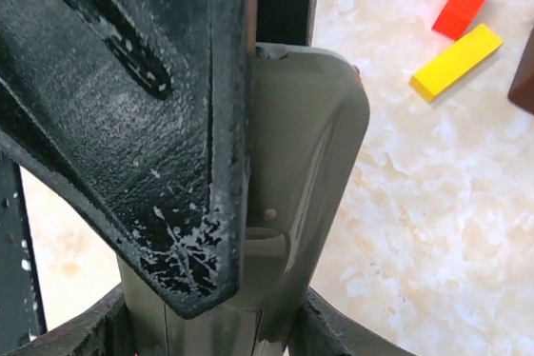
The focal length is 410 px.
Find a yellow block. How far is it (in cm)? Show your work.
Location: (479, 43)
Edges: (417, 92), (492, 32)
Span in pixels = sqrt((492 - 417)^2 + (92 - 32)^2) = 96 px
Physical span: about 7.8 cm
Distance = focal length * physical span / span in pixels = 410 * 7.8 / 96 = 33.3 cm
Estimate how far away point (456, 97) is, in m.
0.34
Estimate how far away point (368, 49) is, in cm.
35.7
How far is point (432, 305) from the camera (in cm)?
31.0
